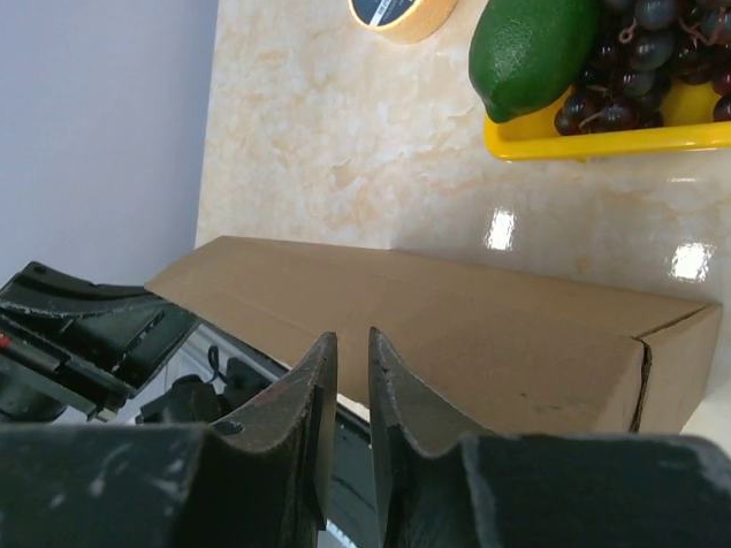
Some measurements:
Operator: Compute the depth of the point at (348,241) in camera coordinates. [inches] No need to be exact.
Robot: 19 in
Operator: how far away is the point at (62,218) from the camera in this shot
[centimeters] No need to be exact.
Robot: 64 cm
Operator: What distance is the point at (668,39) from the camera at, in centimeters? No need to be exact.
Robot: 22 cm
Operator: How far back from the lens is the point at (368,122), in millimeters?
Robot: 457 mm
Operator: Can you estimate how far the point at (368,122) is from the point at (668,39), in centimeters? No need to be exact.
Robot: 28 cm
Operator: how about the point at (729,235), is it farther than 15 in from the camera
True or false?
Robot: false
